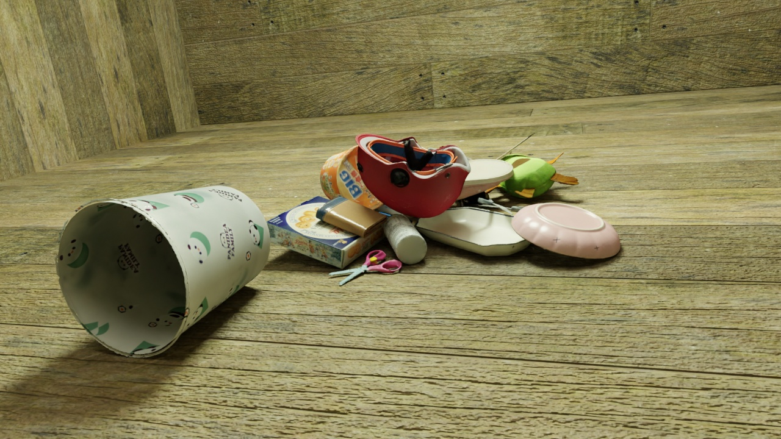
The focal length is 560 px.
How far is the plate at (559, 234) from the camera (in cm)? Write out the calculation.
Opposite edges: (511, 220), (620, 243)
Physical size parallel to the image plane ≈ 19.9 cm
Size in the image = √((620 - 511)² + (243 - 220)²) = 111 px
Depth = focal length · physical size / size in the image = 560 · 19.9 / 111 = 100.4 cm
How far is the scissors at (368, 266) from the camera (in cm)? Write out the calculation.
Opposite edges: (330, 277), (400, 261)
Physical size parallel to the image plane ≈ 12.8 cm
Size in the image = √((400 - 330)² + (277 - 261)²) = 72 px
Depth = focal length · physical size / size in the image = 560 · 12.8 / 72 = 99.6 cm
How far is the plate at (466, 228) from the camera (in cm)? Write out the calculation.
Opposite edges: (419, 219), (527, 246)
Physical size parallel to the image plane ≈ 21.9 cm
Size in the image = √((527 - 419)² + (246 - 219)²) = 111 px
Depth = focal length · physical size / size in the image = 560 · 21.9 / 111 = 110.5 cm
